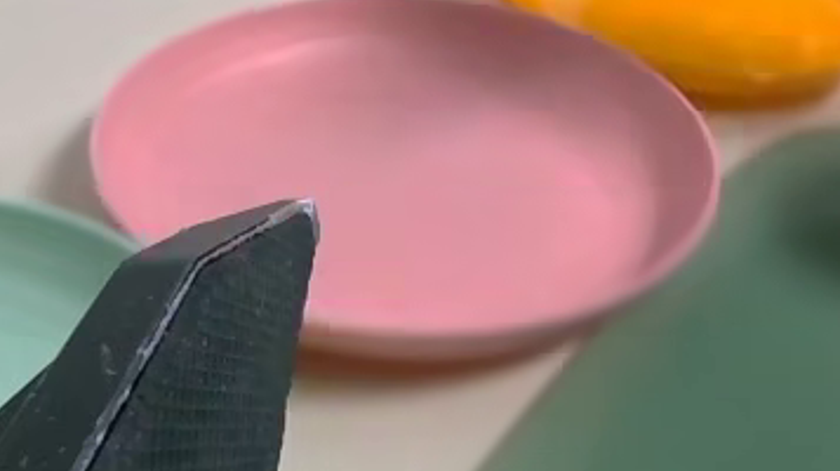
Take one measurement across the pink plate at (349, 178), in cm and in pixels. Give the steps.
Real size ≈ 18.1 cm
Edges: (97, 178), (716, 178)
Apparent size = 716 - 97 = 619 px
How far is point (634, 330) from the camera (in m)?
0.26
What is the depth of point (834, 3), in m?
0.47
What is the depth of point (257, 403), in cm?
8.3
